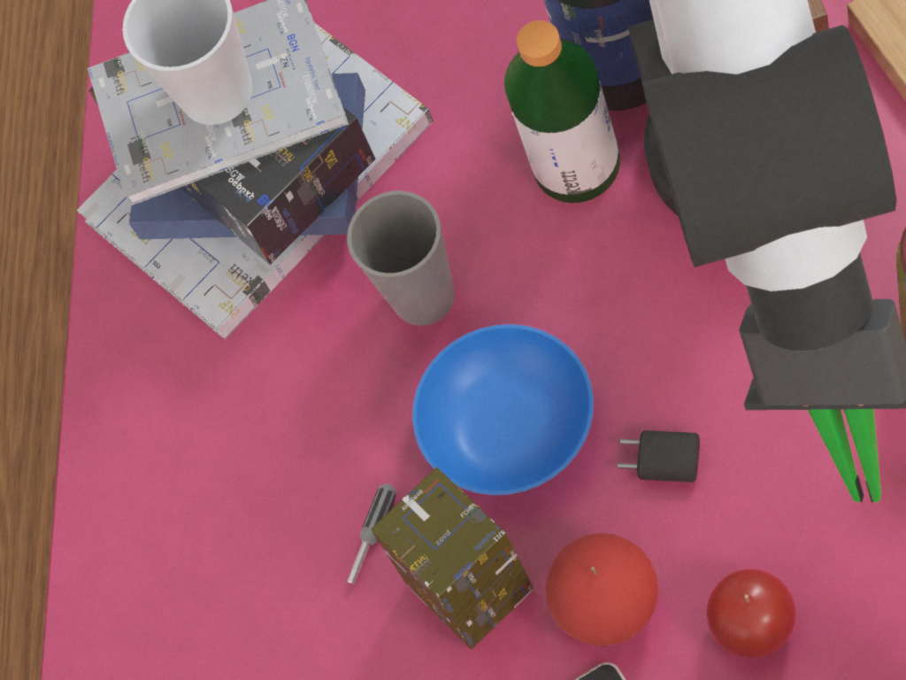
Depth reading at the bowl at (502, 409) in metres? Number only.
1.93
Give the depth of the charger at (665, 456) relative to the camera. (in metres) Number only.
1.88
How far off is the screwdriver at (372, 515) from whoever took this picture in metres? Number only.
1.91
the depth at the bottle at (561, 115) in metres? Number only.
1.87
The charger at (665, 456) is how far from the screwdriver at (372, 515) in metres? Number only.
0.22
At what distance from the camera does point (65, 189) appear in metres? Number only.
2.87
